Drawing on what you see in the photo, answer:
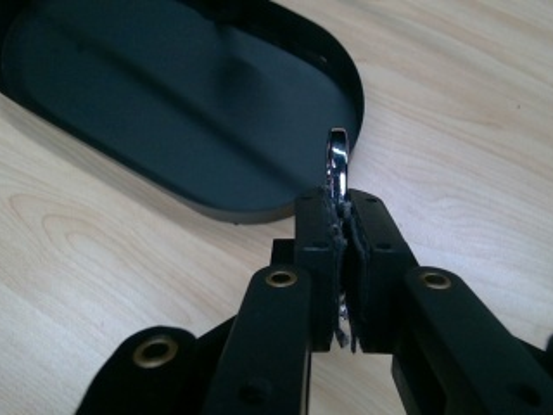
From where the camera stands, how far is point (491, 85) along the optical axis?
276 millimetres

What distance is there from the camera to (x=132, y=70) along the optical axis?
0.294 meters

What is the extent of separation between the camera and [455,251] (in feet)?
0.784

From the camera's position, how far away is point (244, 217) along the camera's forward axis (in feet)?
0.767

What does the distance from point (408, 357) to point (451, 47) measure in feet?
0.953

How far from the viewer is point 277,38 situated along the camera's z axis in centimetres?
29.1

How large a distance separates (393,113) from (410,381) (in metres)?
0.236

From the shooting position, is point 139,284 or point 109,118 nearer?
point 139,284

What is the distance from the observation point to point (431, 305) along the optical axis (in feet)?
0.210

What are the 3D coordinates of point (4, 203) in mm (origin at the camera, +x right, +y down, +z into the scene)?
(-186, -3, 270)

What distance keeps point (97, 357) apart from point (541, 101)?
0.357 metres

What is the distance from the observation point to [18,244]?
260 millimetres

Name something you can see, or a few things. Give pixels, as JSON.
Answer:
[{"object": "small metal wrench", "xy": [337, 163]}, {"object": "black tray", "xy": [199, 196]}]

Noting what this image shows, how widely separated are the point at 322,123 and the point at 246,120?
5.5 cm

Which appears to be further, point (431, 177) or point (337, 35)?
point (337, 35)

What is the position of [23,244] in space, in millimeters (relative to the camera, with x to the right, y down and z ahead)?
(-167, 25, 260)

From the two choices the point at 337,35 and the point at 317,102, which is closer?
the point at 317,102

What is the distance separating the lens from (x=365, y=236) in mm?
84
